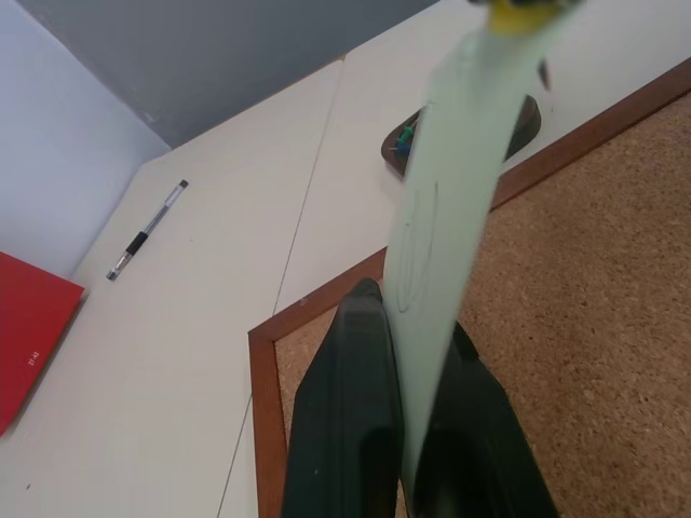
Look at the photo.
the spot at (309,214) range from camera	326 millimeters
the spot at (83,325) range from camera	433 millimeters
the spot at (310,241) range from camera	303 millimeters
